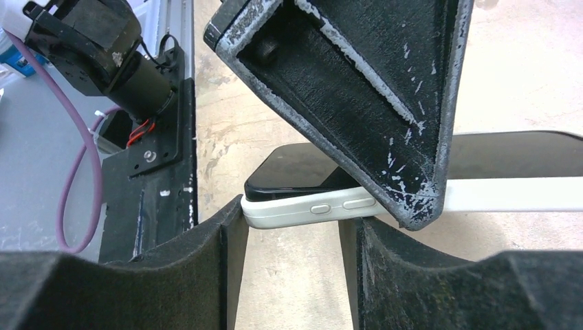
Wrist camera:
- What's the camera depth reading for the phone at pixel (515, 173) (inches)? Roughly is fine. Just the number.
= 4
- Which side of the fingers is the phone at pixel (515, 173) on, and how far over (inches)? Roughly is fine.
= right 3
